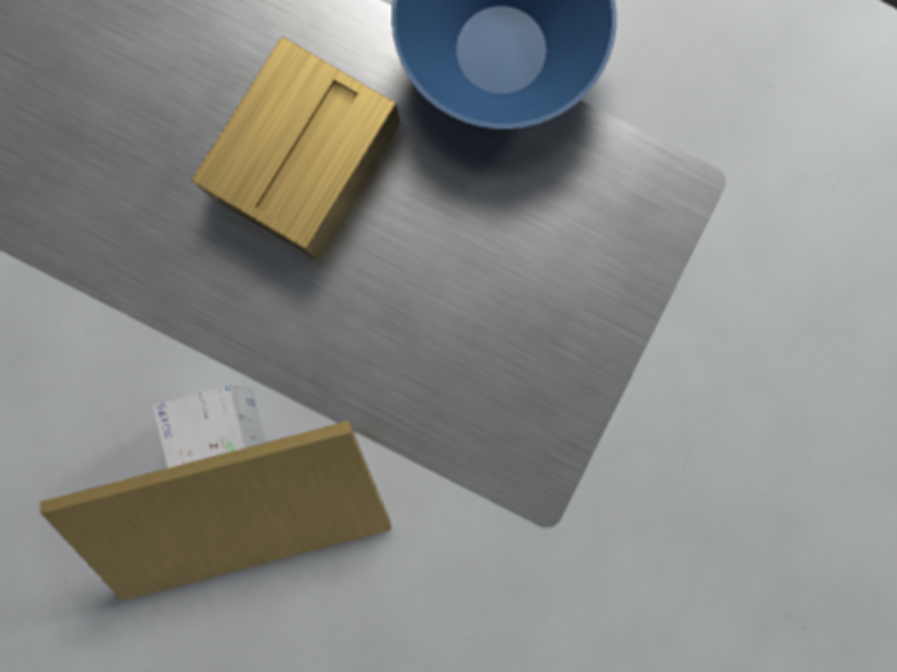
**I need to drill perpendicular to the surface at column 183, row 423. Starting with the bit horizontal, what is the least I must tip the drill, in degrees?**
90

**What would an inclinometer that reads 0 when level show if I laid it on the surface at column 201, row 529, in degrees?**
58

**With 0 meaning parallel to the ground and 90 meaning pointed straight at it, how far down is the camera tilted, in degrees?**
86

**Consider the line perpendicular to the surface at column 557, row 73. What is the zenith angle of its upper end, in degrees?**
59

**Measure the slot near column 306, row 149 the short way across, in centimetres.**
1.6

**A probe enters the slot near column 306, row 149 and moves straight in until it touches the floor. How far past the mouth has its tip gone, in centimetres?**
0.6

